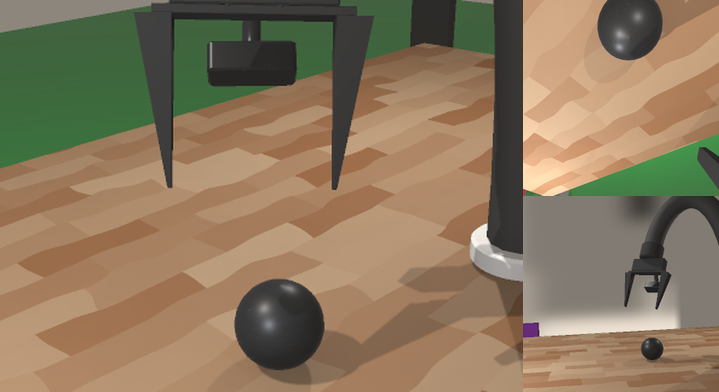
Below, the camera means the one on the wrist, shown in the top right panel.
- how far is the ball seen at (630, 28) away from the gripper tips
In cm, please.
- The gap is 10.6 cm.
